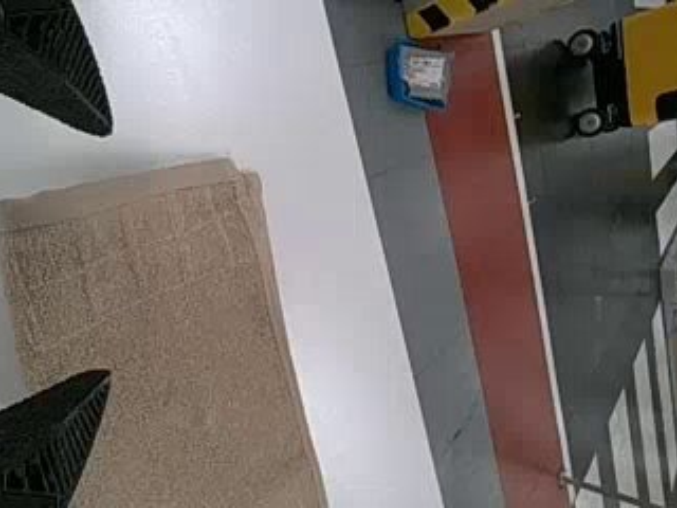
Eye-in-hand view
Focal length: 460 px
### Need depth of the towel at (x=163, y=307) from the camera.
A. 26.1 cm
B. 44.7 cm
A. 26.1 cm

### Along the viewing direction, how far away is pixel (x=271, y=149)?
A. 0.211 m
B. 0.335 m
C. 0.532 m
B. 0.335 m

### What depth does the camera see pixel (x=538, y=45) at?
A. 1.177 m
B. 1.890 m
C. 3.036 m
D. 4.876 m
C. 3.036 m

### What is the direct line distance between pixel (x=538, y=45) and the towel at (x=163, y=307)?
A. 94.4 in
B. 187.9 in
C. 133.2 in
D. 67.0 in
C. 133.2 in

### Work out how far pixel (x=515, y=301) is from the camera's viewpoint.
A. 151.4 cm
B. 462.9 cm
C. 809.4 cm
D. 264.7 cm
D. 264.7 cm

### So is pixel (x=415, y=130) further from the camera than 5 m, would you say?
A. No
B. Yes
A. No

